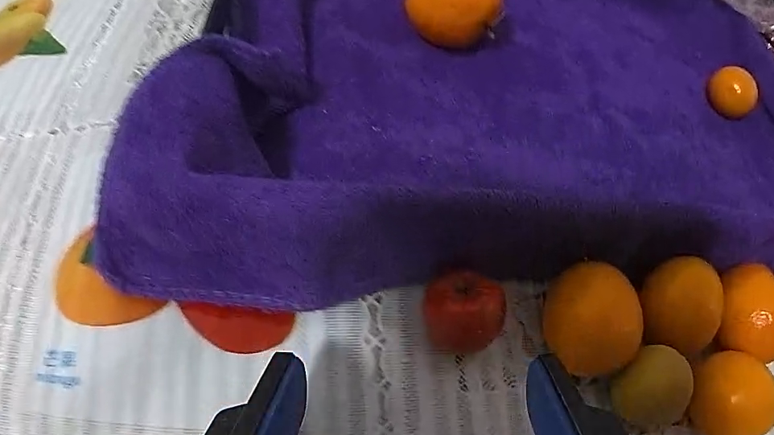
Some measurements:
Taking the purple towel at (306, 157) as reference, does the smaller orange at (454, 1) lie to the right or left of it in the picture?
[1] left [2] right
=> [2] right
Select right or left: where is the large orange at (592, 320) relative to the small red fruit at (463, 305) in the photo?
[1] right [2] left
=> [1] right
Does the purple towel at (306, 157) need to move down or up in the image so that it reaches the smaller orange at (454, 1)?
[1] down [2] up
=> [2] up
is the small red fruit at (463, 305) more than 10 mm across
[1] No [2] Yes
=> [2] Yes
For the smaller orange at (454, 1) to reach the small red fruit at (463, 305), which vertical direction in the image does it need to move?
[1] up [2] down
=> [2] down
